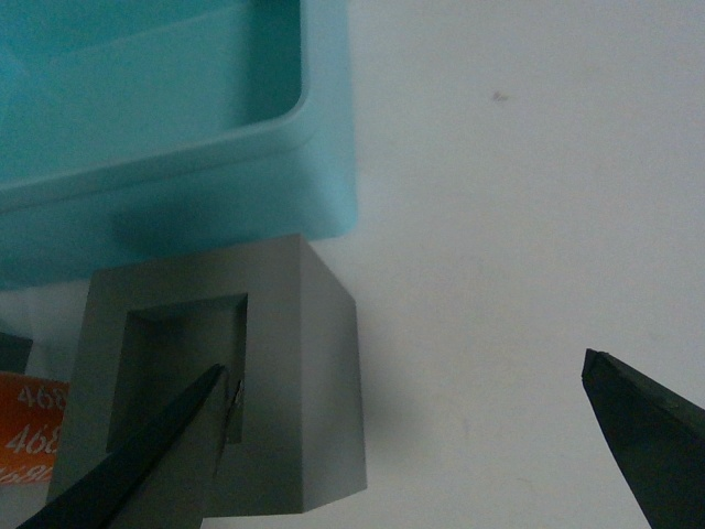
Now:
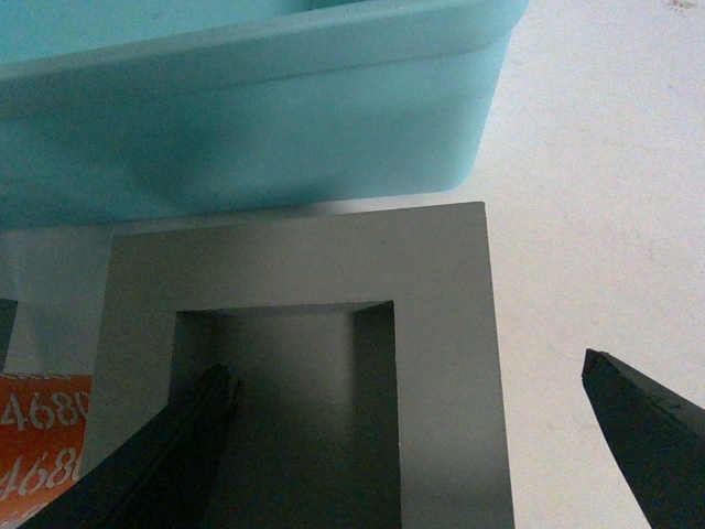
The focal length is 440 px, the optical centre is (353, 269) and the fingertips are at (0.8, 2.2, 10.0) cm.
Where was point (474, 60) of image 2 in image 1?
[300, 153]
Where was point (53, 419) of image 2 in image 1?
[52, 403]
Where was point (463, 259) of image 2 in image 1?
[286, 266]
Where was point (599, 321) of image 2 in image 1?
[445, 320]
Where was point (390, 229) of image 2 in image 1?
[248, 252]
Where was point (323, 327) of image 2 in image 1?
[220, 320]
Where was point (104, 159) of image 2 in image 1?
[97, 226]
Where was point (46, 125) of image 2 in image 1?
[61, 207]
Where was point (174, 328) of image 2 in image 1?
[125, 322]
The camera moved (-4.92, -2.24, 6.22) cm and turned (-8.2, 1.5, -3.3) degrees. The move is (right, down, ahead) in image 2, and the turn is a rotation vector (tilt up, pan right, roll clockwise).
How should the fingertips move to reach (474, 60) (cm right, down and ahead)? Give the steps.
Same point in image 1: (300, 153)
Lens distortion: small
With the camera's turn undone = (300, 153) rotated by (8.2, -1.5, 3.3) degrees = (294, 79)
Parallax in x = 294 - 474 = -180 px
Pixels from centre = 294 - 353 = -59 px
Depth = (focal length × move right - pixels from centre × move ahead) / parallax = (440 × (-4.92) - (-59) × 6.22) / (-180) = (-2164.8 - (-366.98)) / (-180) = -1797.82 / (-180) = 10.0 cm
Right of the camera = (x - centre x) × depth / focal length = (474 - 353) × 10.0 / 440 = 2.8 cm
Down from the camera = (y - centre y) × depth / focal length = (60 - 269) × 10.0 / 440 = -4.8 cm
Offset = (right, down, depth) - fingertips = (2.8, -4.8, 10.0) - (0.8, 2.2, 10.0) = (2.0, -7.0, 0.0) cm
Would closing now pinch that exact spot? no
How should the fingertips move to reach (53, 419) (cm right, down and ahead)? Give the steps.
Same point in image 1: (52, 403)
Lens distortion: small
With the camera's turn undone = (52, 403) rotated by (8.2, -1.5, 3.3) degrees = (39, 321)
Parallax in y = 321 - 419 = -98 px
Pixels from centre = 321 - 269 = 52 px
Depth = (focal length × move down - pixels from centre × move ahead) / parallax = (440 × (-2.24) - 52 × 6.22) / (-98) = (-985.6 - 323.44) / (-98) = -1309.04 / (-98) = 13.4 cm
Right of the camera ≈ -9.3 cm
Down from the camera ≈ 4.6 cm
Offset = (right, down, depth) - fingertips = (-9.3, 4.6, 13.4) - (0.8, 2.2, 10.0) = (-10.1, 2.4, 3.4) cm
Would closing now pinch that exact spot? no
